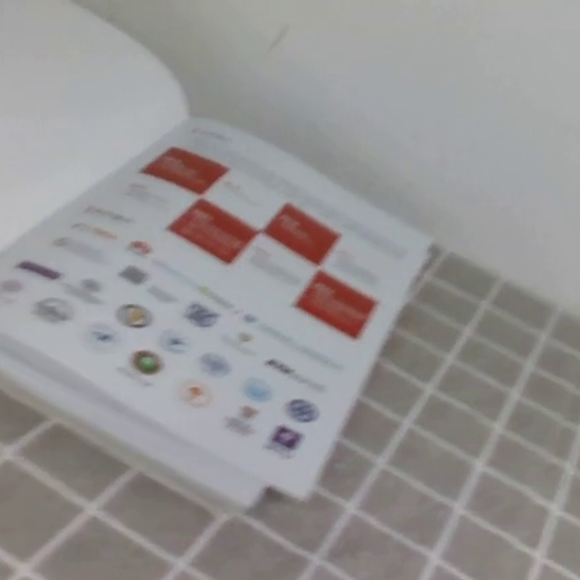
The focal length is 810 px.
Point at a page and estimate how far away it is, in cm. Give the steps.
Pixel: (214, 285)
Edges: (66, 206), (369, 370)
Size in pixels = √((369 - 66)² + (370 - 206)²) = 345 px
Real size ≈ 20.3 cm
Depth = focal length × real size / size in pixels = 810 × 20.3 / 345 = 47.7 cm
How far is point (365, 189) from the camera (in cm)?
64.8
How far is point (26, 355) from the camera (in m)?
0.397
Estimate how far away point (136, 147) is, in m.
0.549
